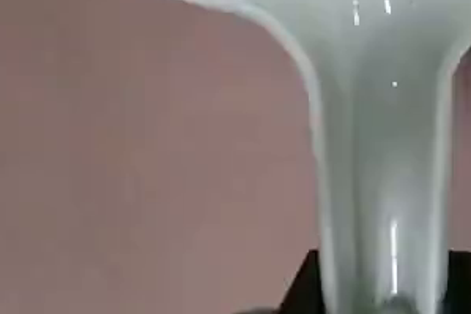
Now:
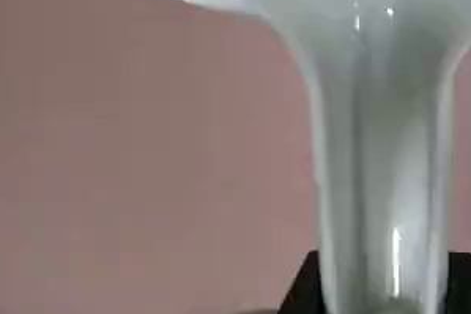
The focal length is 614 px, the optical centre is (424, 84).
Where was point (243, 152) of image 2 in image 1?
[76, 114]
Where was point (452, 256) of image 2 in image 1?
on the gripper
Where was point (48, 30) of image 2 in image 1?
out of view
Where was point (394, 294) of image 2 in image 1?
moved
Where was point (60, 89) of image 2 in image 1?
out of view
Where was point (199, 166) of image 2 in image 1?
[7, 143]
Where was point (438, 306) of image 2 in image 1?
moved
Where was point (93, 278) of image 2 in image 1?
out of view
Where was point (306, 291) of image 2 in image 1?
on the gripper
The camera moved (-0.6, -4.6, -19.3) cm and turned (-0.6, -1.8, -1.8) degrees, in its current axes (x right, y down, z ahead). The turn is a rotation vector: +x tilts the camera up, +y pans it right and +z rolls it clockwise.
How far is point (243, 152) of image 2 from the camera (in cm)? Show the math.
Same point in image 1: (76, 114)
Lens distortion: small
With the camera's turn undone = (76, 114) rotated by (0.6, 1.8, 1.8) degrees = (101, 97)
Disparity in x = 101 - 243 = -142 px
Pixels from centre = 101 - 424 = -323 px
Depth = (focal length * move right - pixels from centre * move ahead) / disparity = (614 * (-0.6) - (-323) * (-19.3)) / (-142) = (-368.4 - 6233.9) / (-142) = -6602.3 / (-142) = 46.5 cm
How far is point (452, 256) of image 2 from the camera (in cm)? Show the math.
Same point in image 1: it moves with the camera, so can't triangulate
Depth ≈ 13.9 cm
